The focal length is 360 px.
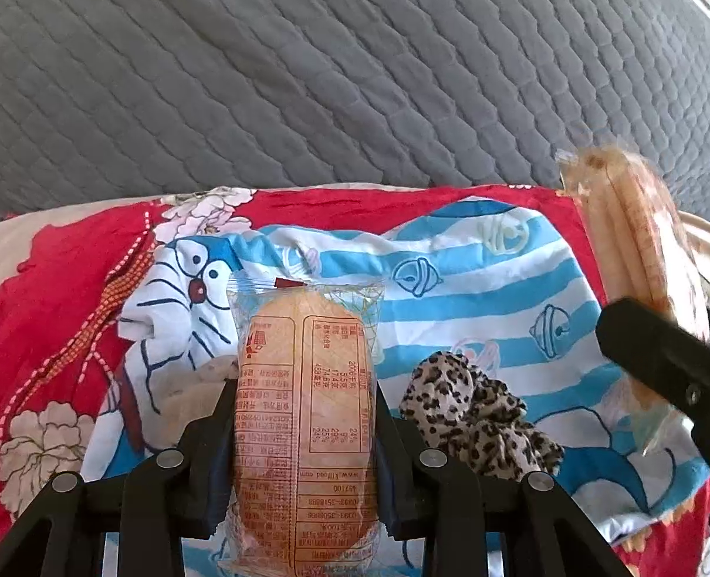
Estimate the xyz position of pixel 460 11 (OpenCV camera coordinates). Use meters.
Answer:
(0.152, -0.358, 0.358)

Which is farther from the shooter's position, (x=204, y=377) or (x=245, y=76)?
(x=245, y=76)

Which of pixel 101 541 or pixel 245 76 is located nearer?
pixel 101 541

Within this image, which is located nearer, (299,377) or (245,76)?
(299,377)

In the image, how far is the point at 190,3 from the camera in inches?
12.00

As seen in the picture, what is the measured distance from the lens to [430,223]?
10.85 inches

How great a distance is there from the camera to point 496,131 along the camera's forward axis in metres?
0.453

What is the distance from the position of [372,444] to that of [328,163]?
41.8 centimetres

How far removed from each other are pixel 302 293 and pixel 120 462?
13.3 centimetres

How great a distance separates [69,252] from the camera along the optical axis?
0.284m

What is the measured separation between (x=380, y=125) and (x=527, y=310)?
0.982ft

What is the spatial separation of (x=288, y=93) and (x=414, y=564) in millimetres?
464

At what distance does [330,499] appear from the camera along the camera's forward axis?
0.079 m

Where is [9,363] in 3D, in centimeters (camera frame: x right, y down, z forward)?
(-26.4, 5.8, 17.9)

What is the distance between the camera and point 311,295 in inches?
4.25

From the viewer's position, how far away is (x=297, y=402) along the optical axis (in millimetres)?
90

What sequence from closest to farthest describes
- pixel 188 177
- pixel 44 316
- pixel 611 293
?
1. pixel 611 293
2. pixel 44 316
3. pixel 188 177

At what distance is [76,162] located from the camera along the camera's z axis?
375mm

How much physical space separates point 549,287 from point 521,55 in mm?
369

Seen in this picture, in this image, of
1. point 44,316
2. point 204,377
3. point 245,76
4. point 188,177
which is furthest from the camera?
point 188,177

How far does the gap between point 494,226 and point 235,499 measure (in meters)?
0.243

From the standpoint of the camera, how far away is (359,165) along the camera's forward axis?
45.7 cm

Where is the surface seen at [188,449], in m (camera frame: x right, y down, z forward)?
(-0.040, 0.040, 0.077)
